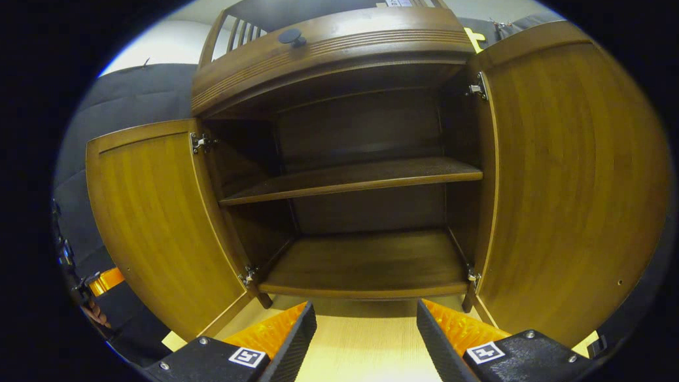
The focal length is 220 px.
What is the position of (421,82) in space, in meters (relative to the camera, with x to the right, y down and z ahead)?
(0.205, -0.337, 0.460)

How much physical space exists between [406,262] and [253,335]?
50.8cm

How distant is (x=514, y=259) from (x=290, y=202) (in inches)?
27.73

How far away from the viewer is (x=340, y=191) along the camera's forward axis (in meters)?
0.362

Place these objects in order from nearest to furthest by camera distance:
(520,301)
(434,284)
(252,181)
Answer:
(520,301), (434,284), (252,181)

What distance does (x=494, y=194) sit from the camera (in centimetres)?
26.2

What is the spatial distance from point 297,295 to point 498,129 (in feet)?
1.948

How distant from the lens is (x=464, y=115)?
345 mm

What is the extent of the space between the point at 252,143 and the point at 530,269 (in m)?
0.709

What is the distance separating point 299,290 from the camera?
18.71 inches

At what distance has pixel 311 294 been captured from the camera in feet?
1.529

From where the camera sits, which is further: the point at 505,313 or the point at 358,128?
the point at 358,128

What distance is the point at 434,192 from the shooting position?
654mm

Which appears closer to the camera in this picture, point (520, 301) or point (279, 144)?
point (520, 301)

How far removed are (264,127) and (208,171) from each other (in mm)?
290

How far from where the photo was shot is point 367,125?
0.629 meters

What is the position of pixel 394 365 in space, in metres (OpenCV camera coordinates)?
(0.101, 0.407, 0.273)

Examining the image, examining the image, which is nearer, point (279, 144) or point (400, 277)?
point (400, 277)

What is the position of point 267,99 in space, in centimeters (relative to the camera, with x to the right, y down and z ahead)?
(-17.5, -24.9, 43.2)

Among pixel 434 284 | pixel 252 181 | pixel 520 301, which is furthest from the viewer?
pixel 252 181

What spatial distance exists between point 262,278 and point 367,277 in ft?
1.005

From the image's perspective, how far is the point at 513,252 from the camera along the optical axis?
21.2 centimetres

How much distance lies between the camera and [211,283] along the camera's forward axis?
1.196 feet
